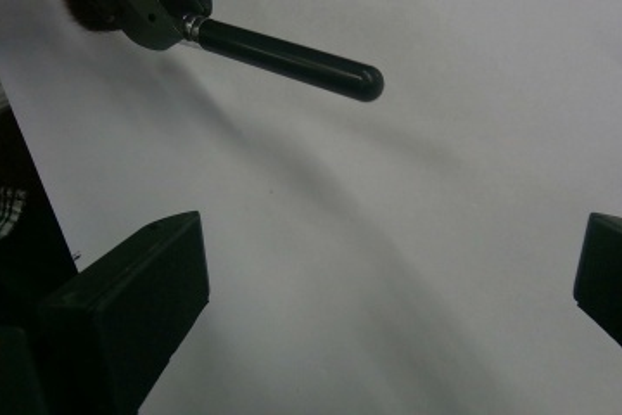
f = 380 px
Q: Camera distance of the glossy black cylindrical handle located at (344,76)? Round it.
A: The camera sees the glossy black cylindrical handle located at (344,76) at a depth of 5 inches.
